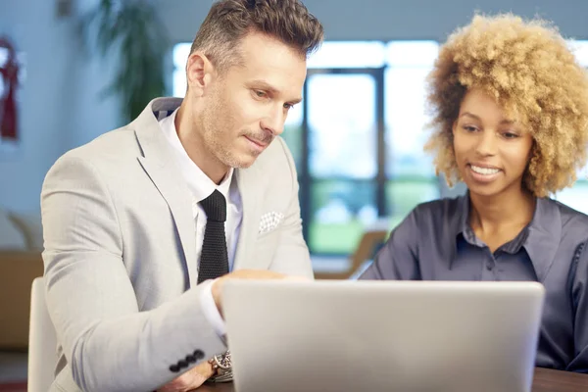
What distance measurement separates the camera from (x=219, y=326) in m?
1.02

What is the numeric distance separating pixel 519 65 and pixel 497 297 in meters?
1.14

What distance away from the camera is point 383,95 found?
9.62 m

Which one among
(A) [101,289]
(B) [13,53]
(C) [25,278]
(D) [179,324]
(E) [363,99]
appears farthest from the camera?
(E) [363,99]

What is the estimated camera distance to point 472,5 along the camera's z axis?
928 centimetres

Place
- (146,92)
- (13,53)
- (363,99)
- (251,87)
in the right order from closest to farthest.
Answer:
(251,87) < (13,53) < (146,92) < (363,99)

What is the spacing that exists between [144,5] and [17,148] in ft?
8.49

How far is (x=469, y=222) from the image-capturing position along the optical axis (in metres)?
1.93

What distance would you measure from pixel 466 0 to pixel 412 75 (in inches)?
45.2

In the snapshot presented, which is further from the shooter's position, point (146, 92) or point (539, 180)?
point (146, 92)

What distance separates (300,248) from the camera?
1958 mm

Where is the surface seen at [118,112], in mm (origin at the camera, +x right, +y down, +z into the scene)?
(-2251, -1072, 9469)

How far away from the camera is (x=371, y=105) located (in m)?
9.66

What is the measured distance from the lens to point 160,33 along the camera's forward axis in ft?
28.2

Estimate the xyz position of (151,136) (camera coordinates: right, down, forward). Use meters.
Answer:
(-0.32, -0.13, 1.66)

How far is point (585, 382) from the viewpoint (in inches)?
54.0

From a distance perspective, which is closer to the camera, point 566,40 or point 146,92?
point 566,40

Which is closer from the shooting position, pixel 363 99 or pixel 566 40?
pixel 566 40

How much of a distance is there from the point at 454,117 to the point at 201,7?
27.4 ft

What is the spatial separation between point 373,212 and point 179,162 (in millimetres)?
8170

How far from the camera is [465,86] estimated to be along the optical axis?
6.34ft

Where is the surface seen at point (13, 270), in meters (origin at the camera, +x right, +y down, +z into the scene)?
(-1.78, 0.47, 4.68)

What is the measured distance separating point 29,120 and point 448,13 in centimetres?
534
